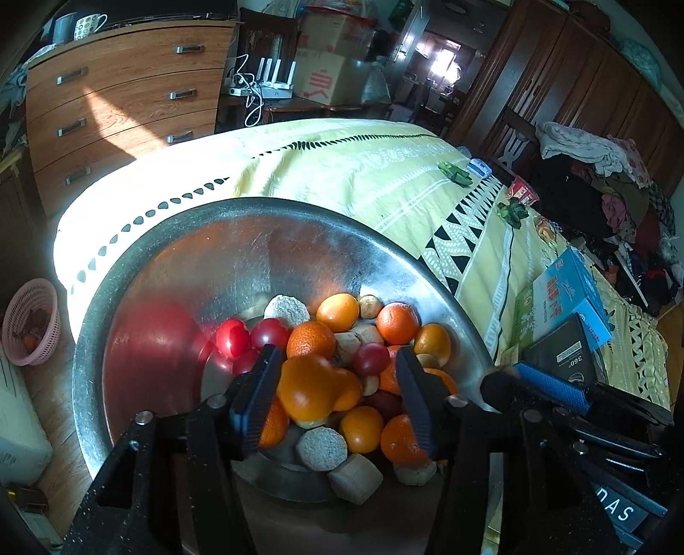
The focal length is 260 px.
Q: Give me the range from the camera to the metal bowl at (240, 243). Use cm. Format: JSON
A: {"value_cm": 18.9}
Q: Estimate the distance from the camera to the large orange at (309, 386). Use cm. Format: JSON
A: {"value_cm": 14.6}
Q: Which one's nearer, the spot at pixel (380, 432) or the spot at pixel (346, 162)? Format: JSON
A: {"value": "spot at pixel (380, 432)"}
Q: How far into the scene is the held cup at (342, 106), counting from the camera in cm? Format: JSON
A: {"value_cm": null}
